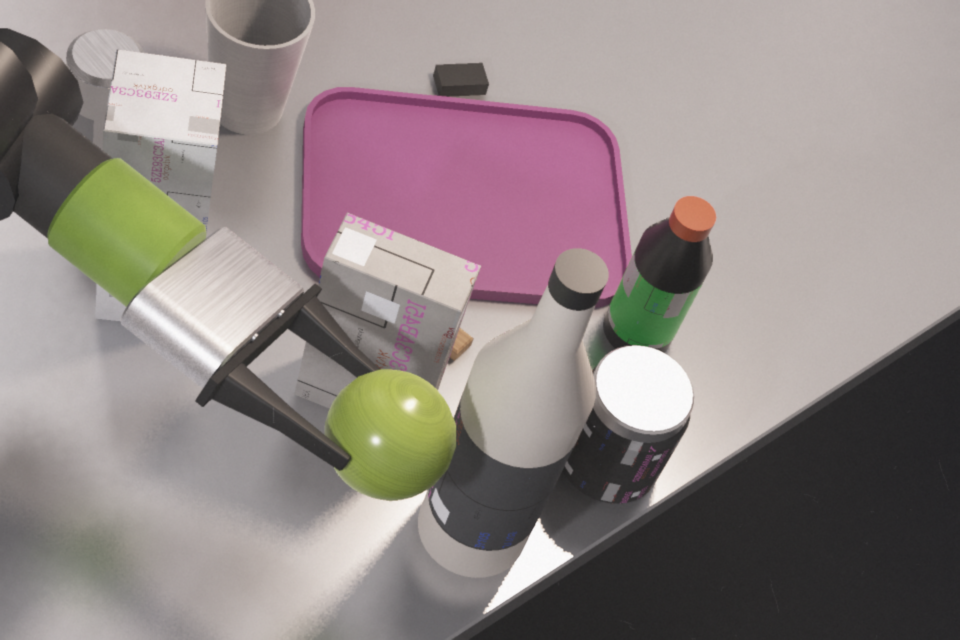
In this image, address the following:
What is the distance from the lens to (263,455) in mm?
1190

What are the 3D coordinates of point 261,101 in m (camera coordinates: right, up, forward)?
(-0.164, 0.164, 1.310)

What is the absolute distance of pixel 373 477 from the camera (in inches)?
38.58

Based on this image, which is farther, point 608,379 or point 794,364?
point 794,364

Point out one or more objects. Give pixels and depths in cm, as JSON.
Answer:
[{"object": "bottle", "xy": [516, 427], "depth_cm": 101.8}, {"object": "cup", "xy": [257, 66], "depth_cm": 127.0}]

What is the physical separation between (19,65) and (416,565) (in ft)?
1.416

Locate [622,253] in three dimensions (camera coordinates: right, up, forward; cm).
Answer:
(11.0, 5.1, 134.9)

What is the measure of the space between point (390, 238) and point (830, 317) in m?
0.418

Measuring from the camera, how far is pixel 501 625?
1914 mm

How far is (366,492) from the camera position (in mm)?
993

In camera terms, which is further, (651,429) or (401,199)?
(401,199)

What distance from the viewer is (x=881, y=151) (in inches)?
58.08

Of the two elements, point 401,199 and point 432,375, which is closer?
point 432,375

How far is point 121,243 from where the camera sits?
985 millimetres

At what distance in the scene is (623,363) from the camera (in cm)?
117.3

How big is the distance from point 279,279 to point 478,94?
42.7cm

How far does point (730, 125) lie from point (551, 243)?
0.714 ft

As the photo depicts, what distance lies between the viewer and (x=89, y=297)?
1.234 meters
